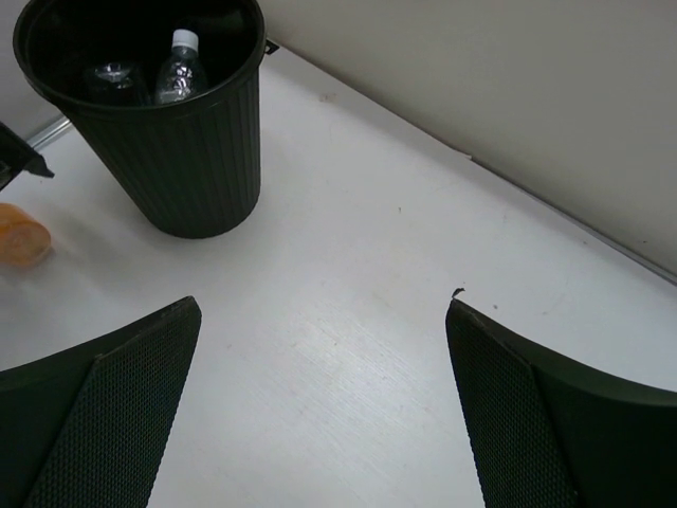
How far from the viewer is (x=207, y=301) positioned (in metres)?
0.56

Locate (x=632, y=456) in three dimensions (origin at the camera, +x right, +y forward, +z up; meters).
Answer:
(0.040, 0.056, -0.027)

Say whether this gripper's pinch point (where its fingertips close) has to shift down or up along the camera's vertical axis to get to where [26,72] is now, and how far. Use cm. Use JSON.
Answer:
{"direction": "up", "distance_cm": 18.6}

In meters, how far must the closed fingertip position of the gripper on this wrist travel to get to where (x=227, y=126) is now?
0.35

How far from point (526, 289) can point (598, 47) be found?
32.4 centimetres

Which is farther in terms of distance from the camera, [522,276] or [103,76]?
[522,276]

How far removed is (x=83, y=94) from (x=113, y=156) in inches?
3.94

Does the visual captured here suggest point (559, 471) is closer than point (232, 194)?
Yes

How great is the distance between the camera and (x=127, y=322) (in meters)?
0.54

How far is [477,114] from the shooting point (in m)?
0.66

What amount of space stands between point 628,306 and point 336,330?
1.445 feet

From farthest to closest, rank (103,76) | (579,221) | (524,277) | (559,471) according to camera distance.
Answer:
(579,221), (524,277), (103,76), (559,471)

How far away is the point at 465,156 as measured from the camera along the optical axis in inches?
28.32

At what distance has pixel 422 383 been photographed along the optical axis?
1.761 ft

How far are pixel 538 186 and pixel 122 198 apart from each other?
2.187ft

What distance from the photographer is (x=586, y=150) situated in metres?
0.59

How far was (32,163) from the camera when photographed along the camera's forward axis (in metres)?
0.41

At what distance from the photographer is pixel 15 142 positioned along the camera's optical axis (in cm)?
39.8

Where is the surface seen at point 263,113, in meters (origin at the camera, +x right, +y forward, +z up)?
(-0.131, 0.725, 0.257)

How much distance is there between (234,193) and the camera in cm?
54.4

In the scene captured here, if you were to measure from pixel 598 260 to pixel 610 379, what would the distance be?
66.9 cm

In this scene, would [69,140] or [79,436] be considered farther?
[69,140]

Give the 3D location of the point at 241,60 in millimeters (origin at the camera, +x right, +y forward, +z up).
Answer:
(-115, 488, 236)

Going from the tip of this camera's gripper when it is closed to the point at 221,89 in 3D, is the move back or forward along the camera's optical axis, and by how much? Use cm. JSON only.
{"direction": "forward", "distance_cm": 23.5}

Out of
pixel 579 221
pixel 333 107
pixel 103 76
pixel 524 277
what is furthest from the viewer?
pixel 333 107

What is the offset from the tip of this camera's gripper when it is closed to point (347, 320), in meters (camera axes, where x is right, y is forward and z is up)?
(0.018, 0.418, -0.065)

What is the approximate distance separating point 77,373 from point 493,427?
0.10m
